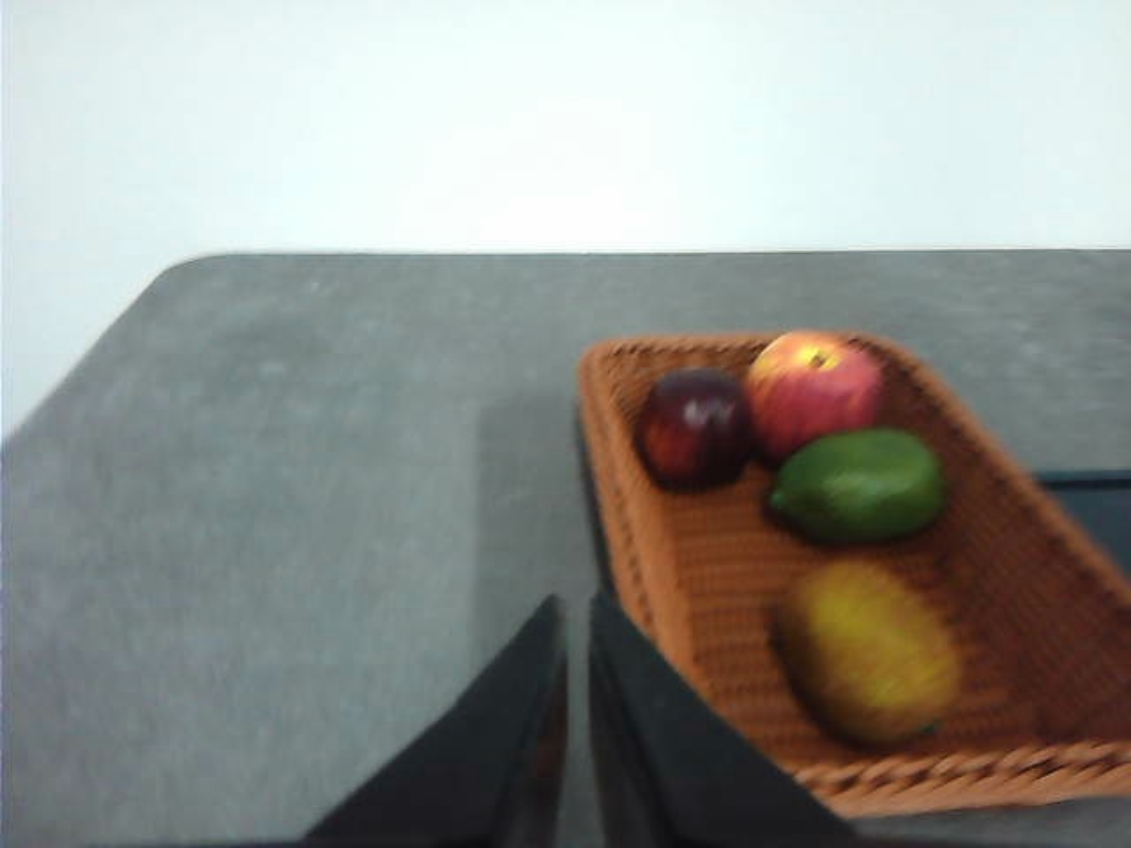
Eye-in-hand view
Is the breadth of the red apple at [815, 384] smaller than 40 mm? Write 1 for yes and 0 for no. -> 0
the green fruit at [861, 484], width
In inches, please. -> I'd say 2.1 in.
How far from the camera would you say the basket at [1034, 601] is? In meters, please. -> 0.332 m or so.
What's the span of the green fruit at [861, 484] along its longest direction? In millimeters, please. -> 78 mm end to end.
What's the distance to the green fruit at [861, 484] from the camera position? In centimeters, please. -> Looks like 37.1 cm.
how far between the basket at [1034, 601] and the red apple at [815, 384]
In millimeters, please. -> roughly 138 mm
